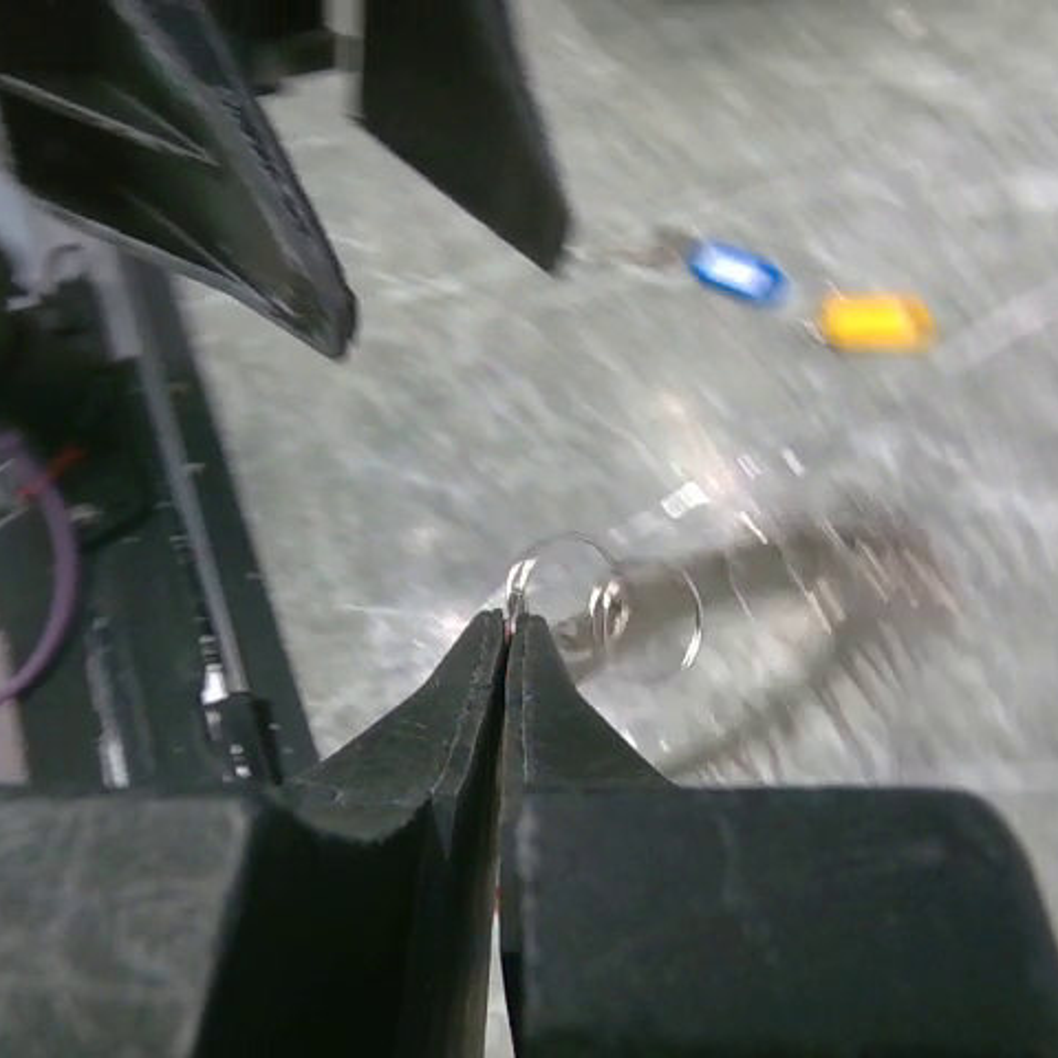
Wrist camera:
State which way the blue tag at [737, 272] must move sideways for it to be horizontally centred in the photo. Left.
left or right: which way should the yellow tag at [871, 322] move to be centred horizontally in the shot? Left.
Is a gripper opening of 1 cm too small to fit around the yellow tag at [871, 322]? Yes.
